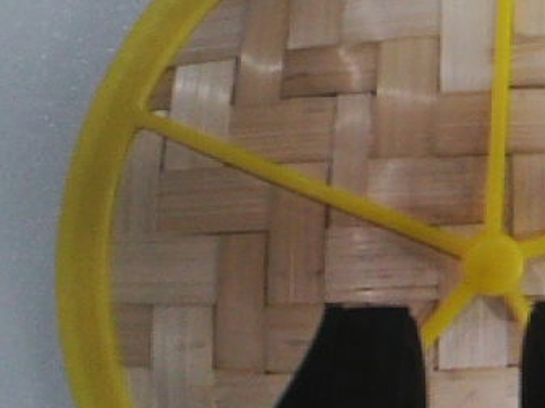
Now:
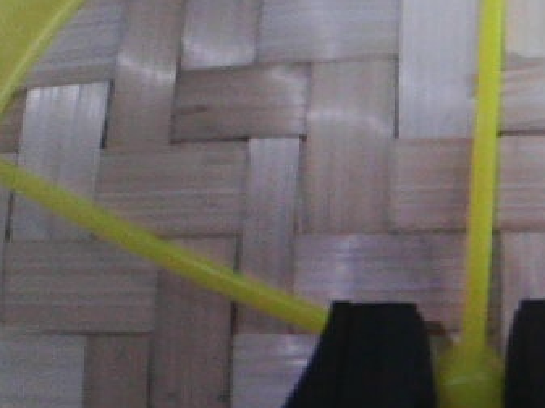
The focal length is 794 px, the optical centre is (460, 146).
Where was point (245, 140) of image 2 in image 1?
[333, 95]
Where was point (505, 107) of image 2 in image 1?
[514, 70]
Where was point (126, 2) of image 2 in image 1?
[248, 2]
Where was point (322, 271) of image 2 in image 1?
[387, 183]
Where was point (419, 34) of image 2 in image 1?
[453, 21]
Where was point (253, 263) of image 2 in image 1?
[339, 179]
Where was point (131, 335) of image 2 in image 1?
[255, 230]
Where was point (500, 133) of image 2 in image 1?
[510, 87]
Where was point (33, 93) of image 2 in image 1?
[180, 68]
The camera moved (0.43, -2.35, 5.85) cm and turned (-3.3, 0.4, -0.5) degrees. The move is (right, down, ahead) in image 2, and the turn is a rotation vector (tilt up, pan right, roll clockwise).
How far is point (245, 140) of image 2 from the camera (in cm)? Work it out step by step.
In image 1: (333, 95)
Lens distortion: small
Without the rotation = (333, 95) rotated by (3.3, -0.4, 0.5) degrees = (327, 48)
Disparity in y = 48 - 140 = -92 px
Pixels from centre = 48 - 146 = -98 px
Depth = (focal length * move down - pixels from centre * move ahead) / disparity = (794 * (-2.35) - (-98) * 5.85) / (-92) = (-1865.9 - (-573.3)) / (-92) = -1292.6 / (-92) = 14.0 cm
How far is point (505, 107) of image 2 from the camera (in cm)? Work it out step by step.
In image 1: (514, 70)
Lens distortion: small
Without the rotation = (514, 70) rotated by (3.3, -0.4, 0.5) degrees = (510, 24)
Disparity in y = 24 - 107 = -83 px
Pixels from centre = 24 - 146 = -122 px
Depth = (focal length * move down - pixels from centre * move ahead) / disparity = (794 * (-2.35) - (-122) * 5.85) / (-83) = (-1865.9 - (-713.7)) / (-83) = -1152.2 / (-83) = 13.9 cm
